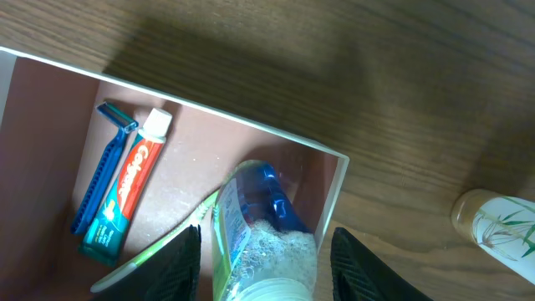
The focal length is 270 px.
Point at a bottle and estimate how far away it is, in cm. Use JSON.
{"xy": [493, 216], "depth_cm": 20.4}
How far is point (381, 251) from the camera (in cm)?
24.9
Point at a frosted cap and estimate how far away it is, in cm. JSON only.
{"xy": [156, 124], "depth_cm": 21.1}
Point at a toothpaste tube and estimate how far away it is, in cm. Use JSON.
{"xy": [104, 235], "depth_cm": 22.7}
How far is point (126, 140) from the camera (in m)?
0.228
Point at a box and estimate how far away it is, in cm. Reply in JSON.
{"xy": [56, 135], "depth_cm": 19.1}
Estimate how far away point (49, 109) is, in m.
0.176
